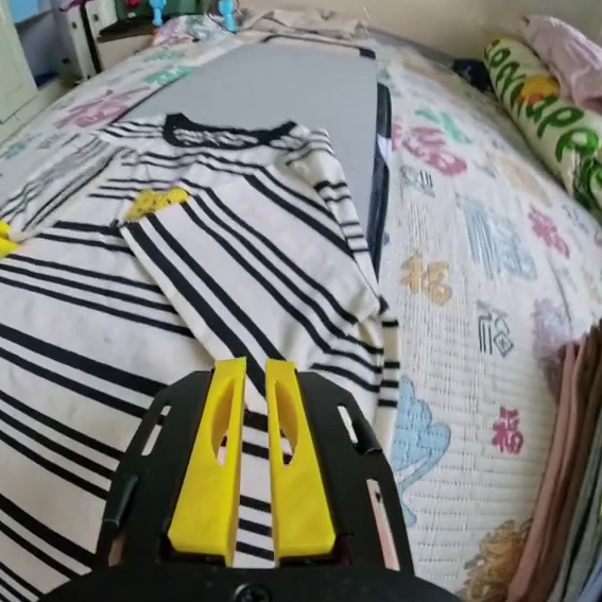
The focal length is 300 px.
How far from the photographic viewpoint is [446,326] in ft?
1.28

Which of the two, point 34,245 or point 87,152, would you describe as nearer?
point 34,245

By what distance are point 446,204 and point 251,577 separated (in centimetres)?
63.2

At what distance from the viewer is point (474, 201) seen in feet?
1.92

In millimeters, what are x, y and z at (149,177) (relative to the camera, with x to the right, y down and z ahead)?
(-238, -214, 439)

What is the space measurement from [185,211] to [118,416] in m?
0.28

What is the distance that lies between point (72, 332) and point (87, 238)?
0.508 ft

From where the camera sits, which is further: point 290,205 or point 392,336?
point 290,205

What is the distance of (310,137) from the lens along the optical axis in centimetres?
47.3

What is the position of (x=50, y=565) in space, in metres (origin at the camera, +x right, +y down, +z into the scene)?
(-0.248, 0.256, 0.146)

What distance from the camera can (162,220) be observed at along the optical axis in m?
0.38

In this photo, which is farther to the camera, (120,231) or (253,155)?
(253,155)

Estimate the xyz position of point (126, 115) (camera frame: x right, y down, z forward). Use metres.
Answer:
(-0.397, -0.485, 0.596)

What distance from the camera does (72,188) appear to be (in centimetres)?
42.3

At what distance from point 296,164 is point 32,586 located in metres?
0.66

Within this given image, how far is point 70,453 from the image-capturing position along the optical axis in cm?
21.6

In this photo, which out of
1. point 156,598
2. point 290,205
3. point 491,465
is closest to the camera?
point 156,598

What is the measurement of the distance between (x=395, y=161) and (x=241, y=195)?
1.152 ft

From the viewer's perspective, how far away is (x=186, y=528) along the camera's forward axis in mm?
49

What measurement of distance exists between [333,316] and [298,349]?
0.187 feet

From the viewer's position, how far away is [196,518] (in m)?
0.05

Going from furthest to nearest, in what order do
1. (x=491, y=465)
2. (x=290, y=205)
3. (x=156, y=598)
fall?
(x=290, y=205), (x=491, y=465), (x=156, y=598)

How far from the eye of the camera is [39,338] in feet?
0.90
